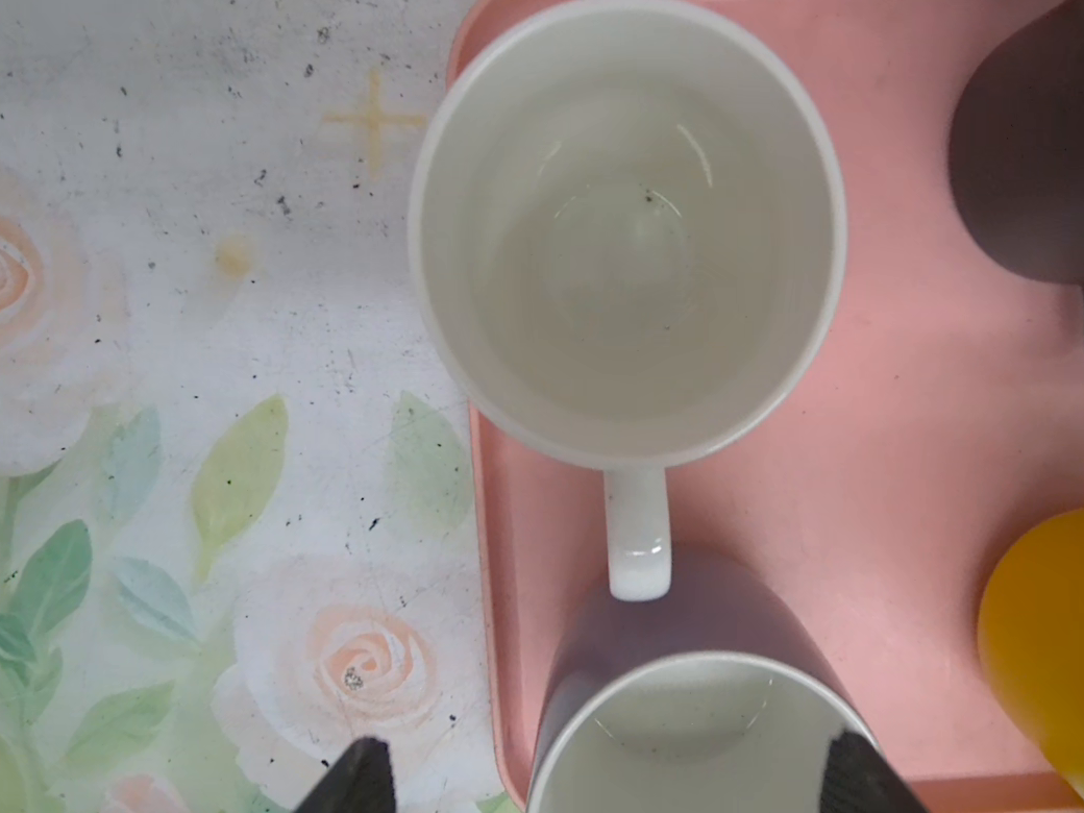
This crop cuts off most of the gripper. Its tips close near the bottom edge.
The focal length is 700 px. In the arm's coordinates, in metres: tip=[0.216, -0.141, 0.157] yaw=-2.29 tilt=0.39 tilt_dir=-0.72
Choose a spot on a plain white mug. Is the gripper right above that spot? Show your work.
Plain white mug: pixel (626, 215)
Where the gripper would land: (604, 508)
Offset right in the picture ~ 0.007 m
Offset up in the picture ~ 0.092 m
Picture right, in the arm's axes = (cos(yaw), sin(yaw)) = (cos(-2.29), sin(-2.29)) = (-0.659, -0.752)
Picture up, in the arm's axes = (-sin(yaw), cos(yaw)) = (0.752, -0.659)
Move = offset right * picture right + offset up * picture up = 0.007 * (-0.659, -0.752) + 0.092 * (0.752, -0.659) = (0.065, -0.066) m
Goal = tip + move = (0.216, -0.141) + (0.065, -0.066) = (0.281, -0.207) m
Length of the move = sqrt(0.065**2 + (-0.066)**2) = 0.093 m
Lined up (within 0.02 m)? 0.093 >= 0.02, so no
